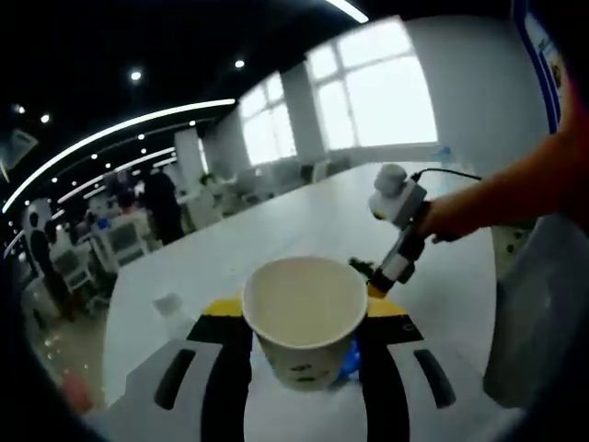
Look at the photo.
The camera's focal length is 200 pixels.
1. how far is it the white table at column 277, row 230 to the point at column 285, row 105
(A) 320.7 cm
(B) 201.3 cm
A
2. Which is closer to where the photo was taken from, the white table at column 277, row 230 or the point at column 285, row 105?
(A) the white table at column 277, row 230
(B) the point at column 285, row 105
A
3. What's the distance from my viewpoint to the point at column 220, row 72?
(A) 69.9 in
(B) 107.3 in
B
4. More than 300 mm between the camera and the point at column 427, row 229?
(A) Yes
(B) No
B
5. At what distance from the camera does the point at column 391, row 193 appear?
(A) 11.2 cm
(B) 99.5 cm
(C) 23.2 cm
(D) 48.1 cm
C
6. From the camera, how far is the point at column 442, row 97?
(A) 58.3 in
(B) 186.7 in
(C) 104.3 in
A
